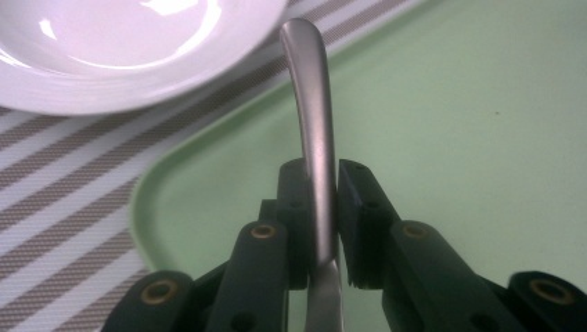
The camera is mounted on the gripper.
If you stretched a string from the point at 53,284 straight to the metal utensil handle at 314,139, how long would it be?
About 14.1 cm, straight-line.
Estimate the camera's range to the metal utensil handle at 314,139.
It's roughly 9.8 cm from the lens.
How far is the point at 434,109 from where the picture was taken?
Around 18.8 cm.
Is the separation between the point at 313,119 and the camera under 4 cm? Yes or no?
No.
